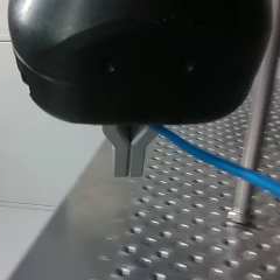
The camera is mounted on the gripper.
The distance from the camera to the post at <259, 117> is 9 inches.
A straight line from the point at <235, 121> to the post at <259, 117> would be 9 inches long.
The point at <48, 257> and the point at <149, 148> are 7 inches apart.
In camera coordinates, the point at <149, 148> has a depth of 15 inches.
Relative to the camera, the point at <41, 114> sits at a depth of 51 inches.
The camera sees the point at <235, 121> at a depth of 18 inches.
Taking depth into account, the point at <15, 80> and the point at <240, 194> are 45 inches apart.
